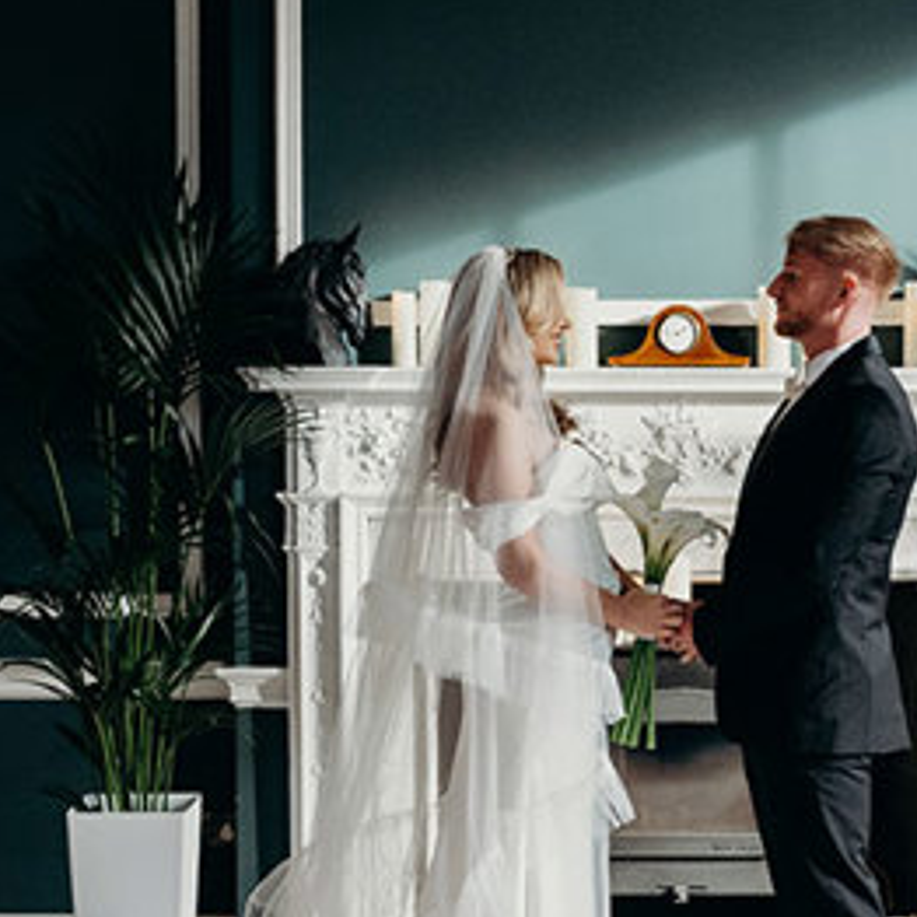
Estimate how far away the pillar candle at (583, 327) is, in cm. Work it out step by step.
Edge pixels: (582, 286), (581, 370)
True size ≈ 20.8 cm
Apparent size = √((582 − 581)² + (370 − 286)²) = 84 px
Focal length ≈ 2120 px
Depth = focal length × true size ÷ apparent size = 2120 × 20.8 ÷ 84 = 525.0 cm
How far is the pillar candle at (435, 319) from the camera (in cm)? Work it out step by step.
Edge pixels: (437, 278), (423, 363)
True size ≈ 21.2 cm
Apparent size = √((437 − 423)² + (363 − 278)²) = 86 px
Depth = focal length × true size ÷ apparent size = 2120 × 21.2 ÷ 86 = 522.6 cm
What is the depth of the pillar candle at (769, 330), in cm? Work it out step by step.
Edge pixels: (768, 287), (771, 371)
True size ≈ 21.0 cm
Apparent size = √((771 − 768)² + (371 − 287)²) = 84 px
Depth = focal length × true size ÷ apparent size = 2120 × 21.0 ÷ 84 = 530.0 cm
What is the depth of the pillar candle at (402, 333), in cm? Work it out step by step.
Edge pixels: (403, 289), (407, 368)
True size ≈ 19.3 cm
Apparent size = √((407 − 403)² + (368 − 289)²) = 79 px
Depth = focal length × true size ÷ apparent size = 2120 × 19.3 ÷ 79 = 517.9 cm
